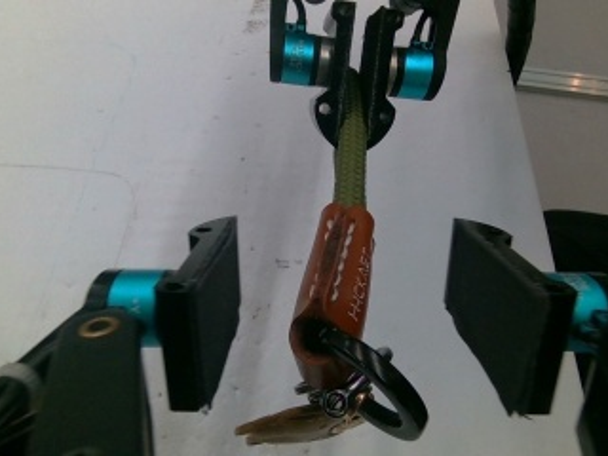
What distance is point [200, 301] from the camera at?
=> Close to 7.6 centimetres.
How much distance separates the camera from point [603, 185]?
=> 72.9 centimetres.
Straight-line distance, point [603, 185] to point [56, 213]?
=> Looks like 83.7 centimetres.
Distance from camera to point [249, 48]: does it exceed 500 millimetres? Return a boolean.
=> false
